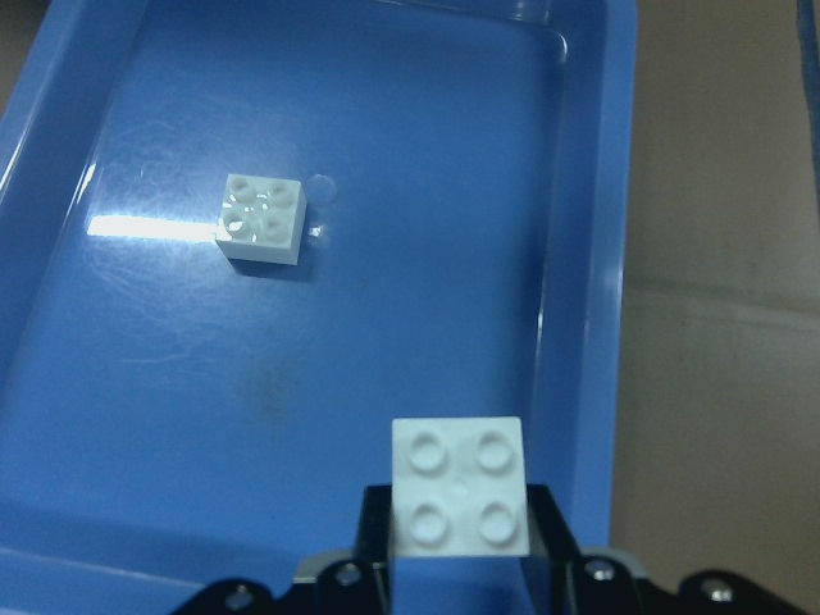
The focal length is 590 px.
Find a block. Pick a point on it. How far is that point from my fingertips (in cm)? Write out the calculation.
Where the fingertips would meet: at (457, 526), depth ≈ 16.0 cm
Block: at (459, 487), depth ≈ 13.9 cm
Ahead = object depth − fingertip depth = 13.9 − 16.0 = -2.1 cm
Right of the fingertips ≈ -0.1 cm
Down from the fingertips ≈ -1.7 cm
Distance = √(ahead² + right² + down²) = √((-2.1)² + (-0.1)² + (-1.7)²) = 2.7 cm
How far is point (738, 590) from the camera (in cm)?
10.4
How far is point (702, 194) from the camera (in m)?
0.285
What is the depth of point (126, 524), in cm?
23.0
